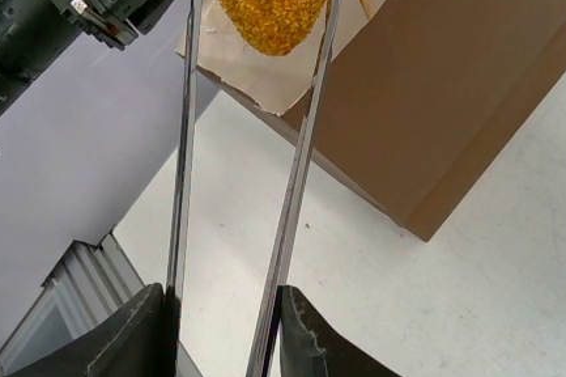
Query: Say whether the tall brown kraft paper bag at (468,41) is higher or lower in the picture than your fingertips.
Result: Higher.
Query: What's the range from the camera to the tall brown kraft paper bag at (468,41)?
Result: 331 mm.
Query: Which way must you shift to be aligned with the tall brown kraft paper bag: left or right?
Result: Right.
